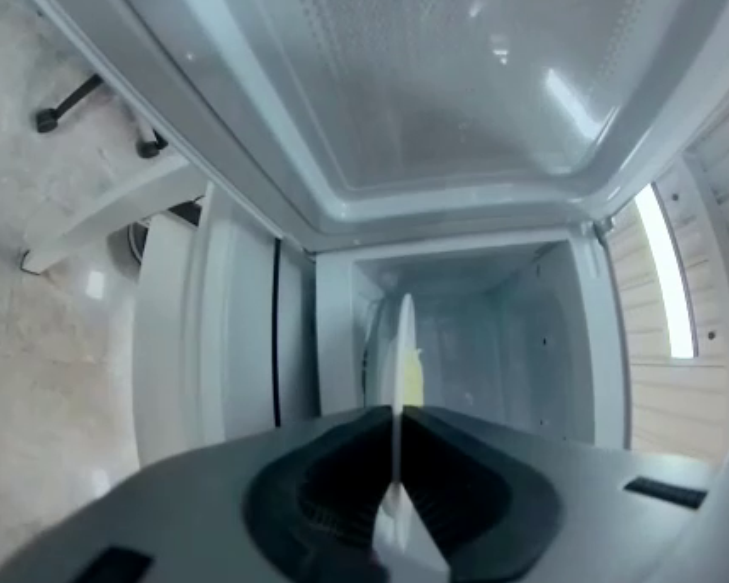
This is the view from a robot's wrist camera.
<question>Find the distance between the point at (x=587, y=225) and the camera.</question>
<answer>About 138 mm from the camera.</answer>
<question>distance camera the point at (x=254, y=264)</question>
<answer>Around 163 mm.</answer>
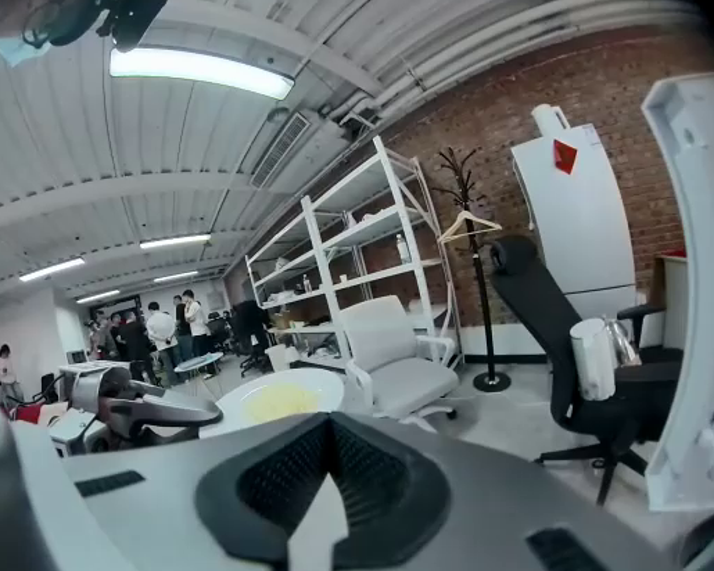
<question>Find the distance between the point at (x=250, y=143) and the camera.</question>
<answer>About 1870 mm from the camera.</answer>
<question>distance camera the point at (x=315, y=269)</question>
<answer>Around 2981 mm.</answer>
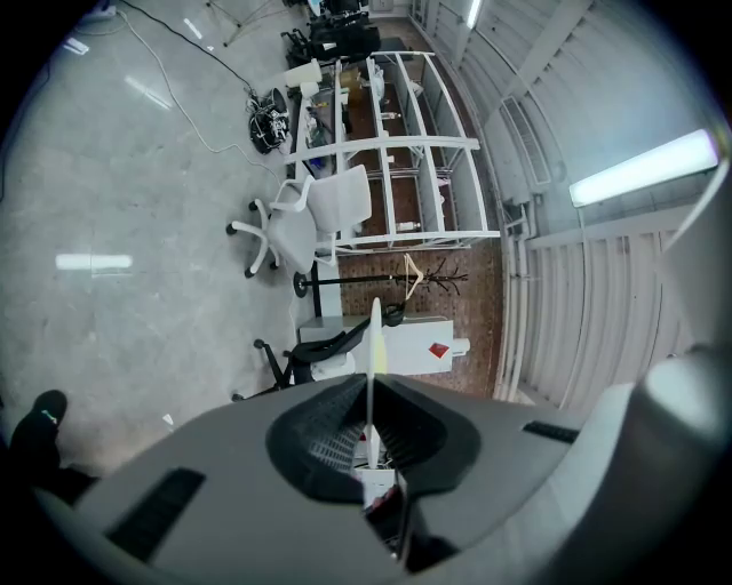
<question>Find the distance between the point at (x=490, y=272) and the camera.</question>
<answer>About 1846 mm from the camera.</answer>
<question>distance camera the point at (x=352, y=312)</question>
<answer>Around 2009 mm.</answer>
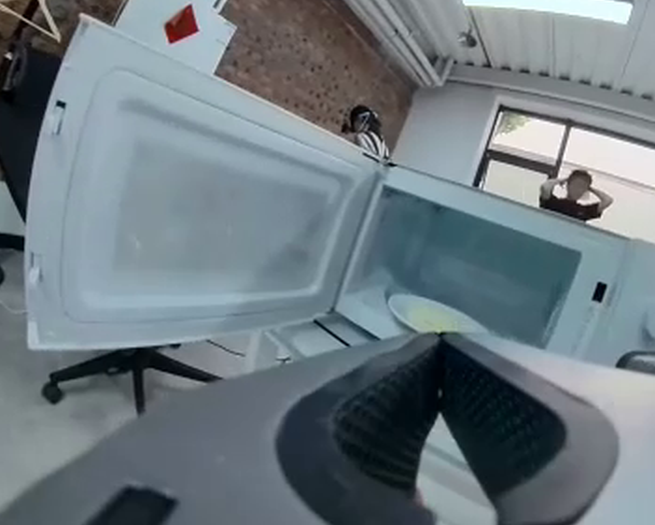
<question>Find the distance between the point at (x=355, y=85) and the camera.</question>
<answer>About 2315 mm from the camera.</answer>
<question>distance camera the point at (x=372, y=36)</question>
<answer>Around 2139 mm.</answer>
